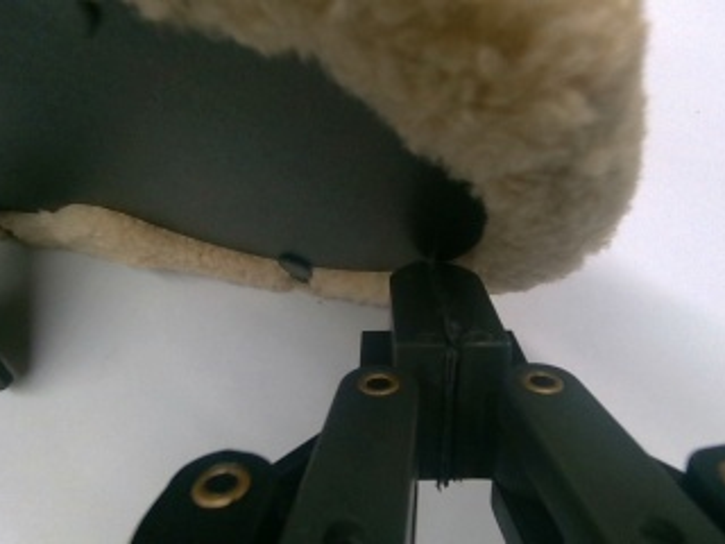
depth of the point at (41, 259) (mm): 149
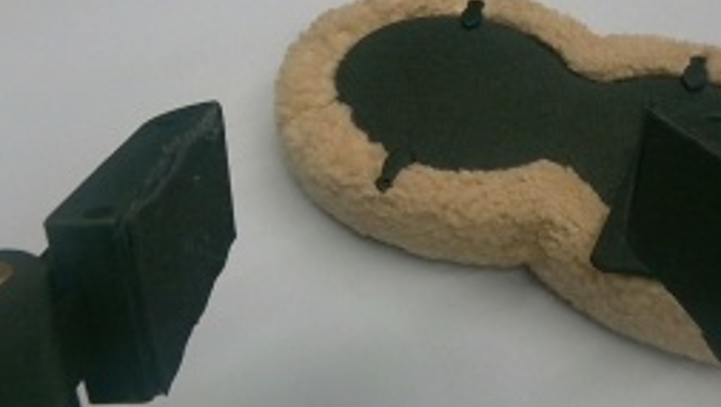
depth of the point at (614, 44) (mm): 234
